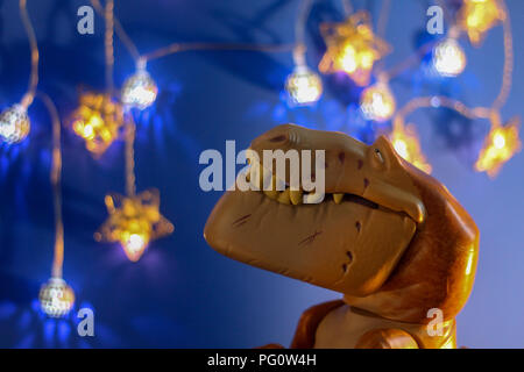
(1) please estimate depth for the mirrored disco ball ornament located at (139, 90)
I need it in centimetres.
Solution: I'd estimate 57.5 cm.
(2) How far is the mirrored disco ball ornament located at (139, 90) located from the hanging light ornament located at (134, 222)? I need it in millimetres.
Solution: Somewhere around 97 mm.
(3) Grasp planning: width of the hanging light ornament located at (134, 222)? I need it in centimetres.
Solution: Close to 5.0 cm.
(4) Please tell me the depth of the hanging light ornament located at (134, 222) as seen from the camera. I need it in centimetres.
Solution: 57.6 cm, roughly.
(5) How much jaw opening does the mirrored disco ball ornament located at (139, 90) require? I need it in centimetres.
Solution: Looks like 2.4 cm.
